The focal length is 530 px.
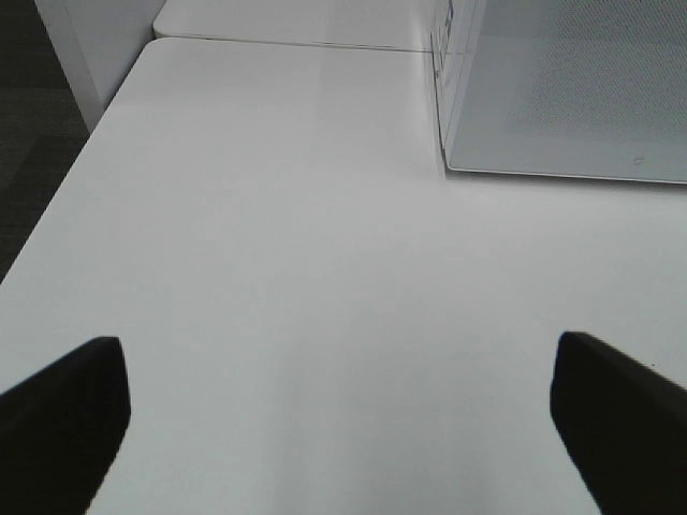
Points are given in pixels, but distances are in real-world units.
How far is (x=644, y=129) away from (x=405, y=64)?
289 millimetres

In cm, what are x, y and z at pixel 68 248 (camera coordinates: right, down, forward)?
(-22.9, 1.2, 44.7)

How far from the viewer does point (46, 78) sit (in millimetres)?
1676

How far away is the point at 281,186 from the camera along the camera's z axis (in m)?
0.504

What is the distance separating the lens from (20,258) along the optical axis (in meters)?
0.440

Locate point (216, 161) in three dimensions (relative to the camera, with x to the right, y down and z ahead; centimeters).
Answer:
(-12.4, -7.2, 52.6)

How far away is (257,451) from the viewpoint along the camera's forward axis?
338 millimetres

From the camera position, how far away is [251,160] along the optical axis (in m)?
0.528

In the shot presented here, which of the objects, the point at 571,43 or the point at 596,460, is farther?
the point at 571,43

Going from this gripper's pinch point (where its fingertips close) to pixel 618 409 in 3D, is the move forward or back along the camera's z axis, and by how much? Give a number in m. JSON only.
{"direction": "back", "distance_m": 0.024}

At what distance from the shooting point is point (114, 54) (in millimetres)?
602

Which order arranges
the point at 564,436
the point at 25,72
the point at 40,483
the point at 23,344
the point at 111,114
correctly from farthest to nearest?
1. the point at 25,72
2. the point at 111,114
3. the point at 23,344
4. the point at 564,436
5. the point at 40,483

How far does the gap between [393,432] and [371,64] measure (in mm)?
452

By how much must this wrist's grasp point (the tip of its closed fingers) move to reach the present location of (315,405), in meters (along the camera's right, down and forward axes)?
(-0.018, 0.084, 0.238)

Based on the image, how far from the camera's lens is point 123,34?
2.039ft

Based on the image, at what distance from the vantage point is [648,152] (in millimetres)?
476

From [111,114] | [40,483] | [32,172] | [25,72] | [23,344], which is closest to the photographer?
[40,483]

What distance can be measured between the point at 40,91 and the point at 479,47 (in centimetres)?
161.4

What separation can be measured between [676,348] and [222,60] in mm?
553

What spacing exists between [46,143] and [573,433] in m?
1.637

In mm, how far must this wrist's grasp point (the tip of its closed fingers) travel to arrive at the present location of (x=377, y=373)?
265

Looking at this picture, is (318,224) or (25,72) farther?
(25,72)

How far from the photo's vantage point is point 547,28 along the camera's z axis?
396 millimetres

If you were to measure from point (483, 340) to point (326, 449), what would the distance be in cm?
14.1

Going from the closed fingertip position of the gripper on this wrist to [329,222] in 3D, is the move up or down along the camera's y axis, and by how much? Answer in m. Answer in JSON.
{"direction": "up", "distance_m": 0.042}

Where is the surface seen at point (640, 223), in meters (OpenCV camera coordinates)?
(0.267, -0.009, 0.479)

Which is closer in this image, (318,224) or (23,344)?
(23,344)
